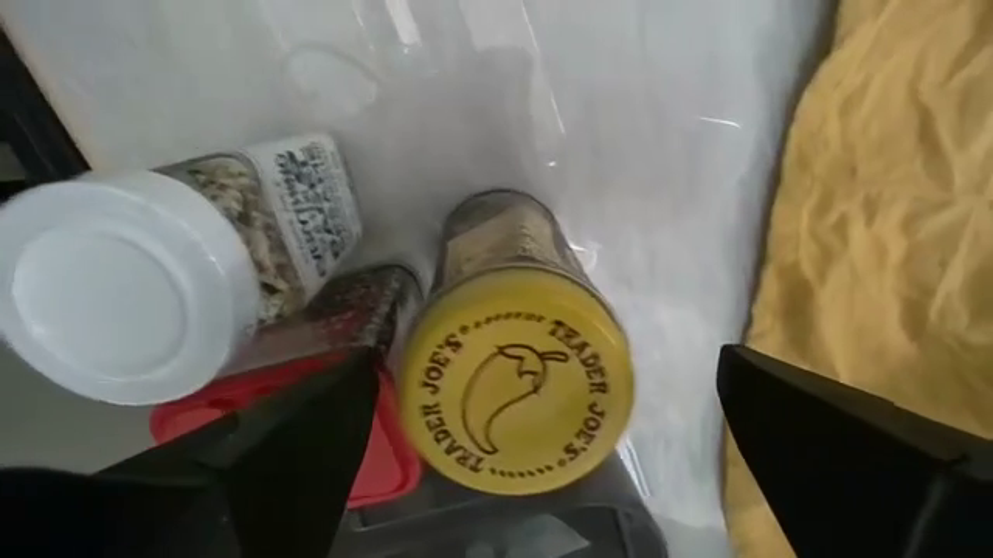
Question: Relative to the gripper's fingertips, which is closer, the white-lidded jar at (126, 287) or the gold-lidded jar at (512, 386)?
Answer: The gold-lidded jar

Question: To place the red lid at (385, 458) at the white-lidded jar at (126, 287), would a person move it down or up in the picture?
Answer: Up

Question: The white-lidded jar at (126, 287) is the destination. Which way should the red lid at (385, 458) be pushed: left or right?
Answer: Left

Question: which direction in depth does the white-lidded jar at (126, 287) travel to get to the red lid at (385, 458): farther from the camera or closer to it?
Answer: Farther

